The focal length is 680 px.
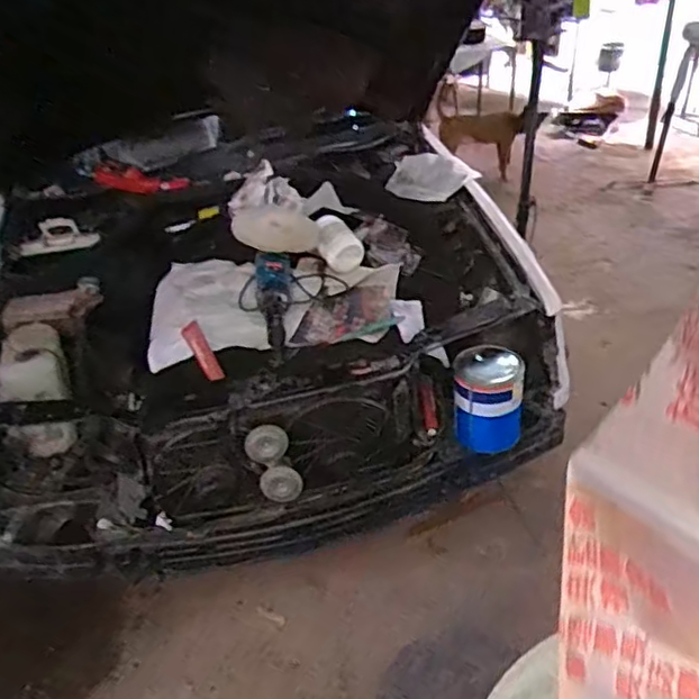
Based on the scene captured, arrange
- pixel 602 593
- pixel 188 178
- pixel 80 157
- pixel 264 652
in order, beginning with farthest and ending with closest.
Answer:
pixel 188 178 > pixel 80 157 > pixel 264 652 > pixel 602 593

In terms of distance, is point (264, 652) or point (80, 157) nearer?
point (264, 652)

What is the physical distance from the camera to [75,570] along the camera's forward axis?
1.595 metres

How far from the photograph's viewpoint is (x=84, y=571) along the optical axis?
159.4 centimetres

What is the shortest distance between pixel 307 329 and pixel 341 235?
0.342m

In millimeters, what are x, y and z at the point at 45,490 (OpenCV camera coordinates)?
(-734, 340, 1645)

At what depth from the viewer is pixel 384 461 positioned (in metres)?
1.682

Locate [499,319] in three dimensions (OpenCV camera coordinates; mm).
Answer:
(388, -77, 1764)

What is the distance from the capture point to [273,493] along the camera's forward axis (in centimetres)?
158.6

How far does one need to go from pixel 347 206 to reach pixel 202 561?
47.76 inches

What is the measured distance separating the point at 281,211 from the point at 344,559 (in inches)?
41.04

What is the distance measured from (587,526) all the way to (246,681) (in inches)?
61.32

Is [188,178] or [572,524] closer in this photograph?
[572,524]

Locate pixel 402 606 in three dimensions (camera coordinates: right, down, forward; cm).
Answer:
(14.5, 69.8, 185.3)

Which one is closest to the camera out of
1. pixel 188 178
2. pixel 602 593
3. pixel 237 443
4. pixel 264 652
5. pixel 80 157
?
pixel 602 593

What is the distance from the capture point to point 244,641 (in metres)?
1.838

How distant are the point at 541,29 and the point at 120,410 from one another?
176.2cm

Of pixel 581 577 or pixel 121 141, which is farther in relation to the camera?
pixel 121 141

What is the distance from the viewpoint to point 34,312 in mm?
1830

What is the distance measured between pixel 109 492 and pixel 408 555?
2.783 ft

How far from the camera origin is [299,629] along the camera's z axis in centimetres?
186.7

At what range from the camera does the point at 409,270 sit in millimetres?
1907

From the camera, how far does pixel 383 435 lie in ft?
5.383
